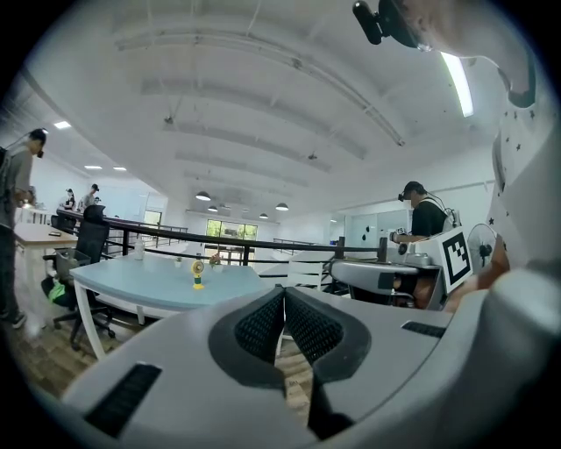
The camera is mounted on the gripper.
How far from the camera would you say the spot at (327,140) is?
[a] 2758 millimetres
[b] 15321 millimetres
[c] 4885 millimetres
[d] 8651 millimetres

a

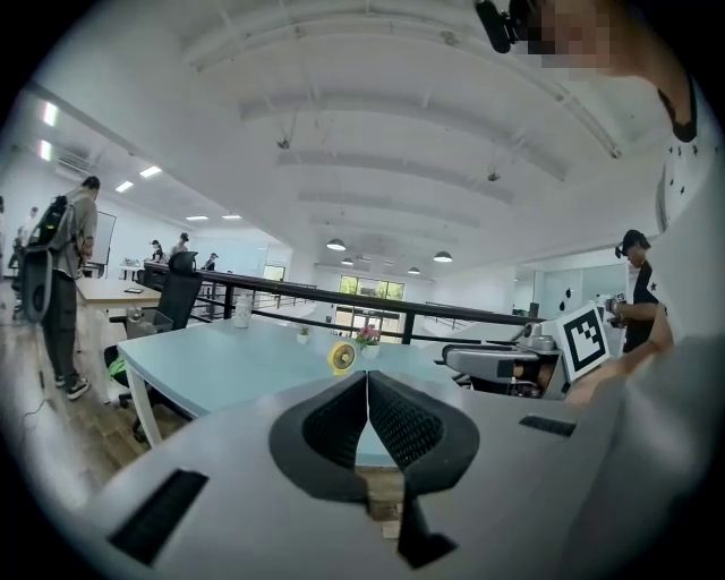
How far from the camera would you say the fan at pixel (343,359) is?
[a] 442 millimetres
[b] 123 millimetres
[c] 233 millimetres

a

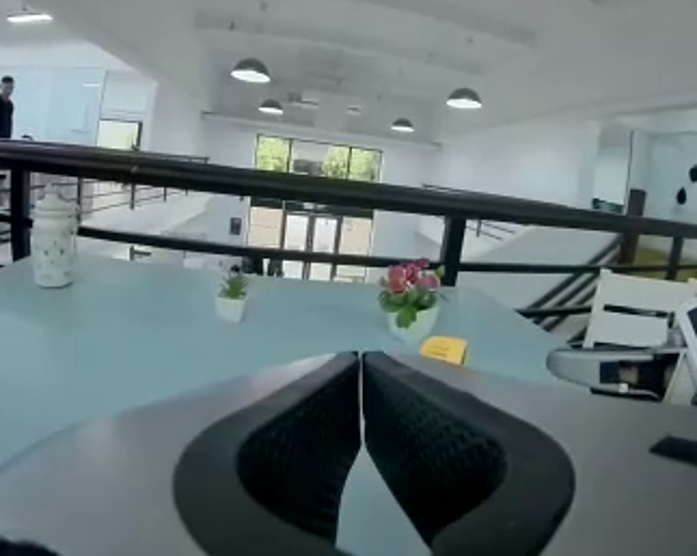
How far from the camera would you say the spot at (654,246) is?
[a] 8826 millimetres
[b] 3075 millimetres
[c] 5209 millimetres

b

